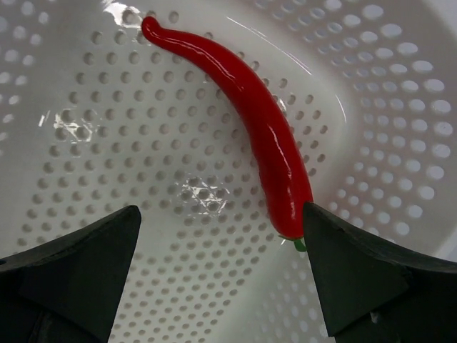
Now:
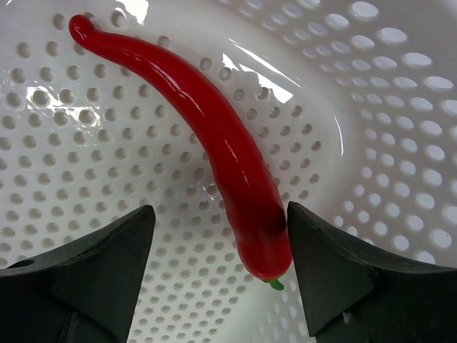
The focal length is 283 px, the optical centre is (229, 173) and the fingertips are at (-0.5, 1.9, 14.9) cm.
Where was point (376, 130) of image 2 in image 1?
[374, 114]
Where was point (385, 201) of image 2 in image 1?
[381, 174]
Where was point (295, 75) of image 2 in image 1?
[309, 68]
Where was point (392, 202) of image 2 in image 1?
[386, 174]
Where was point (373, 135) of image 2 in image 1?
[370, 119]
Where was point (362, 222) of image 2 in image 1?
[362, 192]
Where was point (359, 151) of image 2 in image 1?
[359, 134]
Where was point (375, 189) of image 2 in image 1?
[372, 164]
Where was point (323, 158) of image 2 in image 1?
[329, 140]
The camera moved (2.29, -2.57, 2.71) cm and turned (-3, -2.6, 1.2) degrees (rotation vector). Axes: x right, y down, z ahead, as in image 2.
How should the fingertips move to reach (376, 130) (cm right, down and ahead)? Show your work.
Same point in image 1: (374, 114)
Lens distortion: small
With the camera's turn undone = (374, 114) rotated by (3, 2.6, -1.2) degrees = (391, 93)
Parallax in y = 93 - 130 = -37 px
Pixels from centre = 93 - 173 = -80 px
Depth = (focal length · move down - pixels from centre · move ahead) / parallax = (283 · (-2.57) - (-80) · 2.71) / (-37) = (-727.31 - (-216.8)) / (-37) = -510.51 / (-37) = 13.8 cm
Right of the camera = (x - centre x) · depth / focal length = (376 - 229) · 13.8 / 283 = 7.2 cm
Down from the camera = (y - centre y) · depth / focal length = (130 - 173) · 13.8 / 283 = -2.1 cm
From the fingertips = (right, down, depth) - fingertips = (7.2, -2.1, 13.8) - (-0.5, 1.9, 14.9) = (7.7, -4.0, -1.1) cm
If I closed now, would that point be between the fingertips? no
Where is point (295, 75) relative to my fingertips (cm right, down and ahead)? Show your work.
Same point in image 1: (309, 68)
Lens distortion: small
With the camera's turn undone = (309, 68) rotated by (3, 2.6, -1.2) degrees = (322, 47)
Parallax in y = 47 - 75 = -28 px
Pixels from centre = 47 - 173 = -126 px
Depth = (focal length · move down - pixels from centre · move ahead) / parallax = (283 · (-2.57) - (-126) · 2.71) / (-28) = (-727.31 - (-341.46)) / (-28) = -385.85 / (-28) = 13.8 cm
Right of the camera = (x - centre x) · depth / focal length = (295 - 229) · 13.8 / 283 = 3.2 cm
Down from the camera = (y - centre y) · depth / focal length = (75 - 173) · 13.8 / 283 = -4.8 cm
From the fingertips = (right, down, depth) - fingertips = (3.2, -4.8, 13.8) - (-0.5, 1.9, 14.9) = (3.7, -6.7, -1.1) cm
If I closed now, would that point be between the fingertips? no
